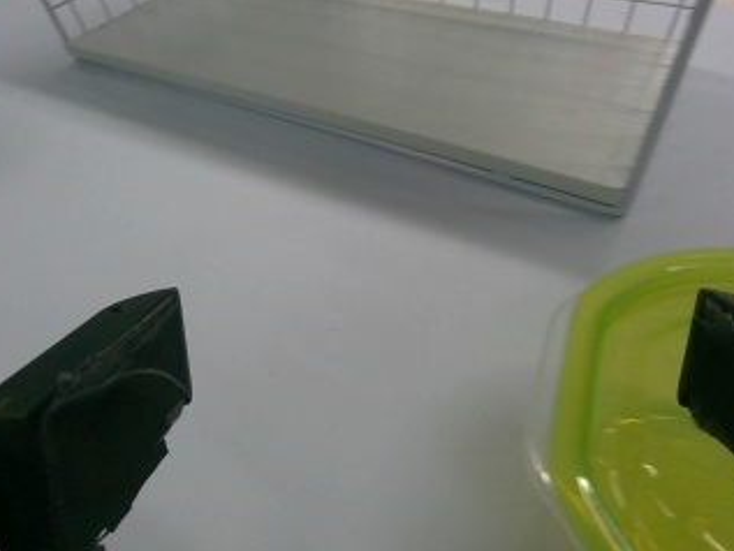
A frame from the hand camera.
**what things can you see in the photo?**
green plastic container, wire rack with a flat board, white table, dark gripper fingers

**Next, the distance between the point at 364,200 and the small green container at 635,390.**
About 14.6 centimeters.

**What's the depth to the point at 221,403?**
About 18.7 centimeters.

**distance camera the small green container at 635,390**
About 17.0 centimeters.

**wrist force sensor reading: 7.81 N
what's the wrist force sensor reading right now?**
7.81 N

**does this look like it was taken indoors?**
yes, it looks like an indoor scene.

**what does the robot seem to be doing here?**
it seems to be moving its gripper near a green container, but the exact task isn't clear.

